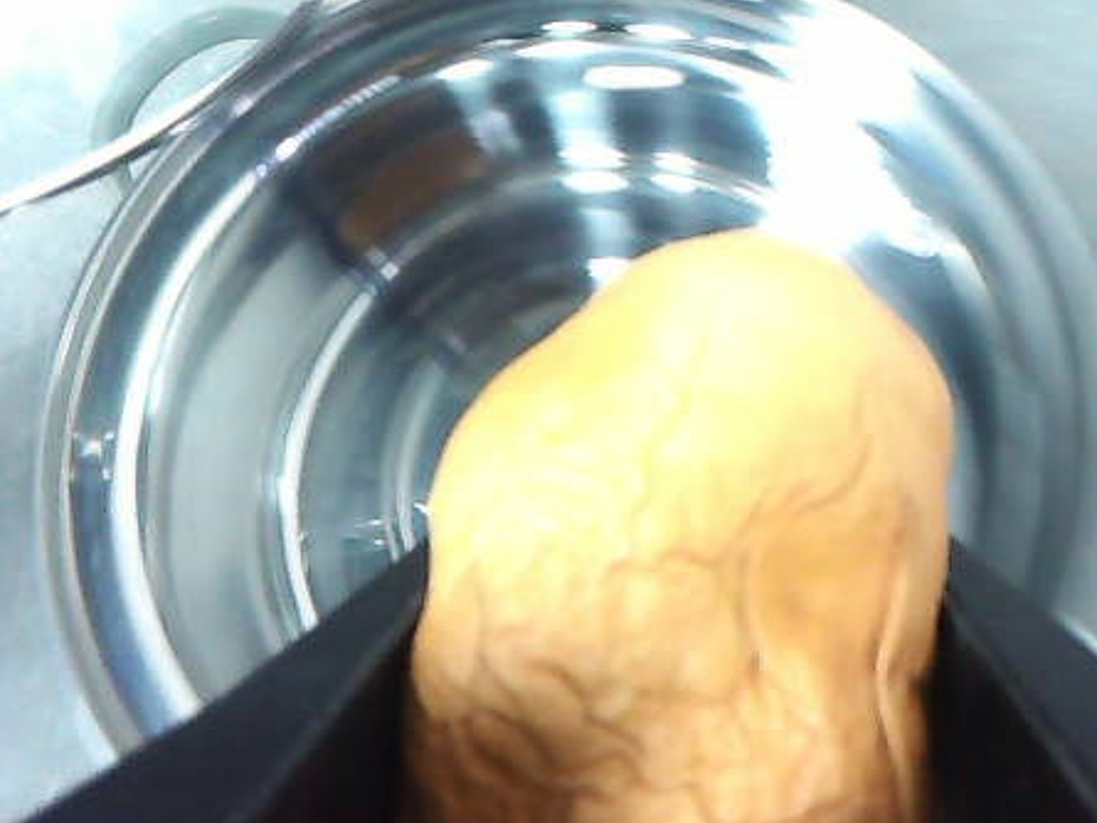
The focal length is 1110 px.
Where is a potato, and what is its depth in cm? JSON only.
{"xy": [676, 641], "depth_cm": 8.3}
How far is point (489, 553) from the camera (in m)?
0.089
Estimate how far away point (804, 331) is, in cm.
9.5
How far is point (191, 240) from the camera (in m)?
0.290
